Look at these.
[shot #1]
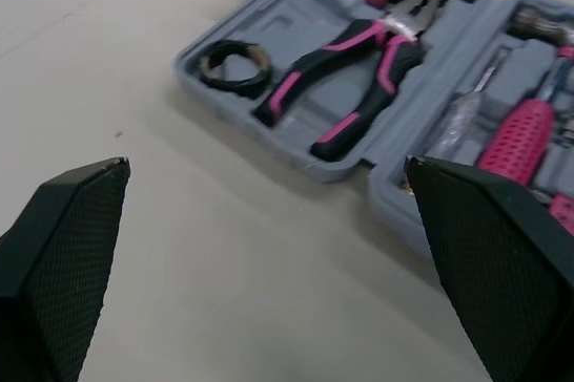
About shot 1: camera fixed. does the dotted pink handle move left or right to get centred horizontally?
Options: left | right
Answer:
left
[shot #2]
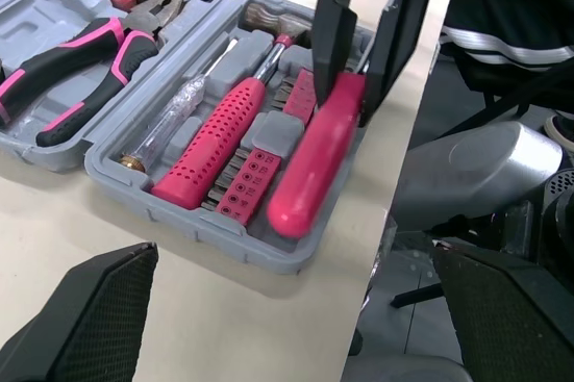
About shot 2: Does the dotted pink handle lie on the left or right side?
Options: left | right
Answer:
left
